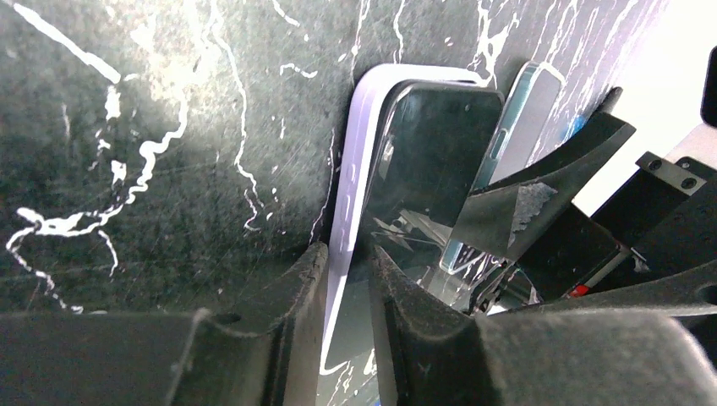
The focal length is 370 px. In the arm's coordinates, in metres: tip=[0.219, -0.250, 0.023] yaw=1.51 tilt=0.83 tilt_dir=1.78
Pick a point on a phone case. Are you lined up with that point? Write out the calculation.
Phone case: at (348, 178)
Where the gripper would land, going straight down: (346, 250)
Error right in the picture ≈ 0.005 m
Error up in the picture ≈ 0.032 m
Picture right, in the arm's axes = (cos(yaw), sin(yaw)) = (cos(1.51), sin(1.51)) = (0.061, 0.998)
Picture up, in the arm's axes = (-sin(yaw), cos(yaw)) = (-0.998, 0.061)
Move = error right × picture right + error up × picture up = 0.005 × (0.061, 0.998) + 0.032 × (-0.998, 0.061) = (-0.032, 0.007) m
Target = tip + move = (0.219, -0.250) + (-0.032, 0.007) = (0.187, -0.243) m
Distance to move = √((-0.032)² + 0.007²) = 0.033 m
Lined up (within 0.02 m)? 0.033 ≥ 0.02, so no
